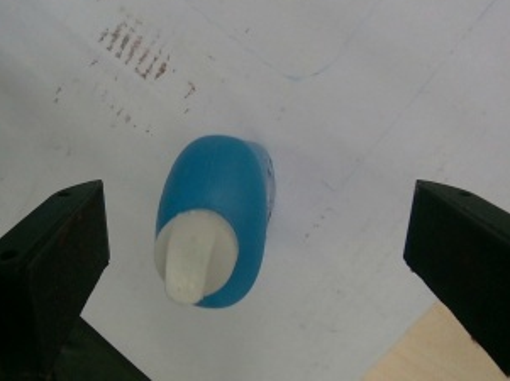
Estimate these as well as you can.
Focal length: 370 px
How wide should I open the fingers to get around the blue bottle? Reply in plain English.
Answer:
The real-world width of the blue bottle is close to 0.050 m.
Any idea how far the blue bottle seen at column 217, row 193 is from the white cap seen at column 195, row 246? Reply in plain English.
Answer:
A string stretched from the blue bottle seen at column 217, row 193 to the white cap seen at column 195, row 246 would measure 0.027 m.
